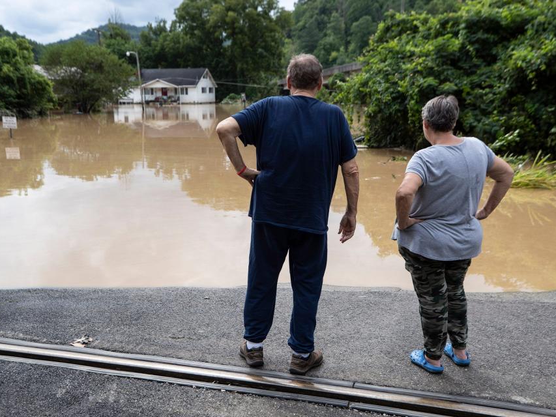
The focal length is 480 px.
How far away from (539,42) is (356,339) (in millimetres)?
10871

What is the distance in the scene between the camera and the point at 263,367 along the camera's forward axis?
3034 mm

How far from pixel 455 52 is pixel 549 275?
926 cm

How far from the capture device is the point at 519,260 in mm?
5913

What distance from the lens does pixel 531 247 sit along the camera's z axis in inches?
252

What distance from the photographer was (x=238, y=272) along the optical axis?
18.2 ft

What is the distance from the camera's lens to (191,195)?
31.9 ft

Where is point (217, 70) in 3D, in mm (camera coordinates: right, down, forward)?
(-9182, -20953, 71861)

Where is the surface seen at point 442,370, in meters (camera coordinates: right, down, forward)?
(1.03, 1.01, 3.00)

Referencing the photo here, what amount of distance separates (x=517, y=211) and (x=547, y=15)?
624cm

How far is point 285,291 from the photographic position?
4319 mm

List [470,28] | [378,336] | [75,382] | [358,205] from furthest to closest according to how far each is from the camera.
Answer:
[470,28] > [358,205] > [378,336] > [75,382]

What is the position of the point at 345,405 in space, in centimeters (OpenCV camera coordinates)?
(38, 110, 267)

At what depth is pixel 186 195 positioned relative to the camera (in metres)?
9.68

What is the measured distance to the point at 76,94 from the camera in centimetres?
3905

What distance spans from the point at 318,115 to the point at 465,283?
3.27m

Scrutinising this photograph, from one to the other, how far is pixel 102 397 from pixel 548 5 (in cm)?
1339

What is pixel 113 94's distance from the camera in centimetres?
4104

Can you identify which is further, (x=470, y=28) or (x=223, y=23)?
(x=223, y=23)

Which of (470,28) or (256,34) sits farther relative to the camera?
(256,34)

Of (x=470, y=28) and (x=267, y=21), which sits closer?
(x=470, y=28)

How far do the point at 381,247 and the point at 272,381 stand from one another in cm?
397

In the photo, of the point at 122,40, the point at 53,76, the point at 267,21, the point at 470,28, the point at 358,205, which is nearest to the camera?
the point at 358,205
